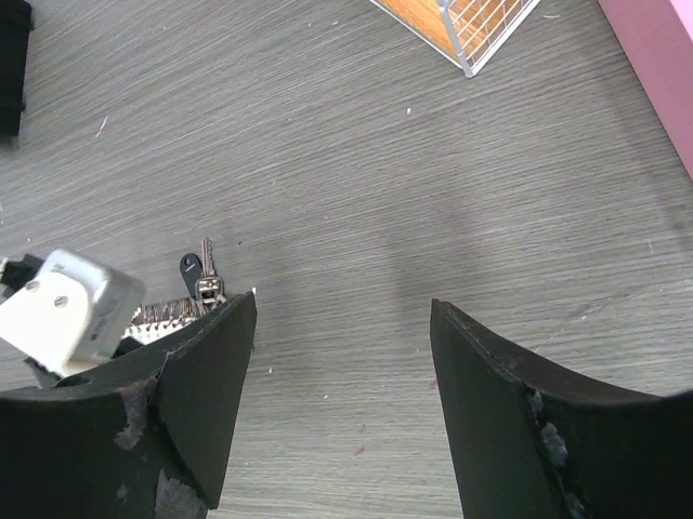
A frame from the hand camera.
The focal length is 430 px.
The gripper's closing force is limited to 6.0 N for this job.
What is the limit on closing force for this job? The closing force is limited to 6.0 N.
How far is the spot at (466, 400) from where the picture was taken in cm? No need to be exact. 11 centimetres
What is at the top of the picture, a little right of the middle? The corner of a white wire basket
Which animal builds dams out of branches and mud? The beaver
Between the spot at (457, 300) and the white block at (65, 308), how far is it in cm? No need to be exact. 20 centimetres
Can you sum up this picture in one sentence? A gripper with two dark jaws is held over a grey wood-grain surface, with a few objects around the edges of the view.
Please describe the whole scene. A grey wood-grain surface fills most of the view, and its middle is mostly bare apart from small specks. Two dark gripper jaws reach in from the bottom, with a white object and some metal clip-like hardware by the left one. Along the top and sides are part of a white wire basket with an orange-brown base, a pink object and a black object.
